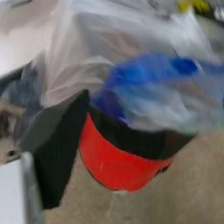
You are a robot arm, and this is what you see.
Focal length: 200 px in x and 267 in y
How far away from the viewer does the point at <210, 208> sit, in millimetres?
About 496 millimetres.
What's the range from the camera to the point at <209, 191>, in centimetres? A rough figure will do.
About 51 centimetres.
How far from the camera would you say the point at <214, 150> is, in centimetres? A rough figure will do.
About 56 centimetres.
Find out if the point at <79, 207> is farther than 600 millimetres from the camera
Nope.
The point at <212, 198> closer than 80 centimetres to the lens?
Yep.
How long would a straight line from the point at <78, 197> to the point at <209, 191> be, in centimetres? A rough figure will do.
About 33 centimetres.
